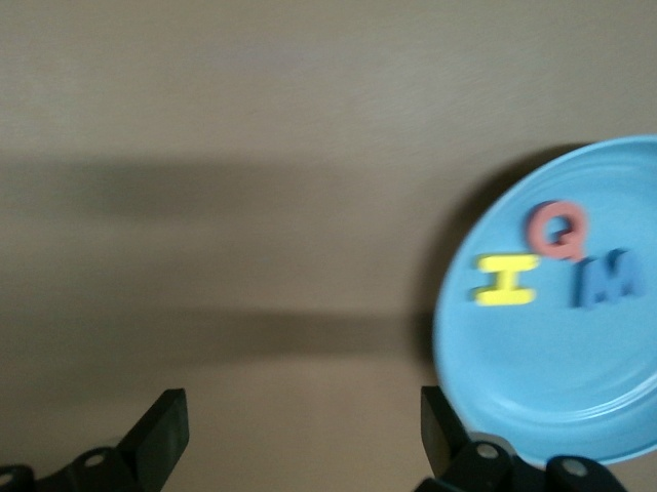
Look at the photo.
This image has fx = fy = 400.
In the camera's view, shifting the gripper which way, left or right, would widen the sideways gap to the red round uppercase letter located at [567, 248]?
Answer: Left
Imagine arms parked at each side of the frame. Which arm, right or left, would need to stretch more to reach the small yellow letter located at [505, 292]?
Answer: Left
